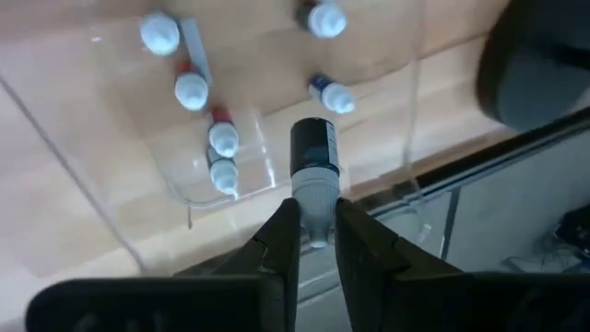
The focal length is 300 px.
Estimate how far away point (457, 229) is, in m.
2.079
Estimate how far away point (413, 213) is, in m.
0.335
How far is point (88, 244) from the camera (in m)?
0.238
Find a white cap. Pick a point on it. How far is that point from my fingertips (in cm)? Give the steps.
Where the fingertips would meet: pixel (322, 215), depth ≈ 10.9 cm
White cap: pixel (159, 27), depth ≈ 14.5 cm
Ahead = object depth - fingertip depth = 14.5 - 10.9 = 3.6 cm
Right of the fingertips ≈ -7.6 cm
Down from the fingertips ≈ -8.5 cm
Straight-line distance = √(ahead² + right² + down²) = √(3.6² + (-7.6)² + (-8.5)²) = 12.0 cm
